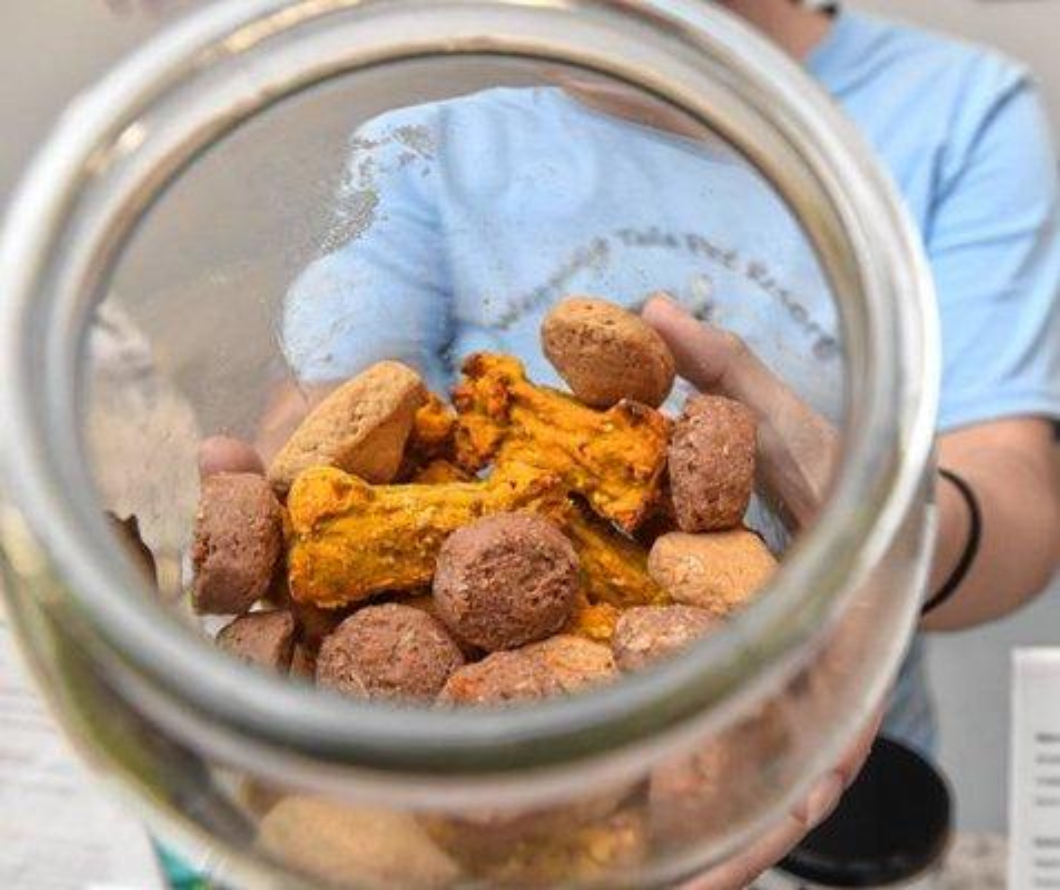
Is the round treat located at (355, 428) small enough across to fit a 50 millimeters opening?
yes
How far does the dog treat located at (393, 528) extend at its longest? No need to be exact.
It's 57 millimeters long.
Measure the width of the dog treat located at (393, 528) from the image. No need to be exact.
22 millimeters
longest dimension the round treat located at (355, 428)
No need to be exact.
Probably 38 millimeters.
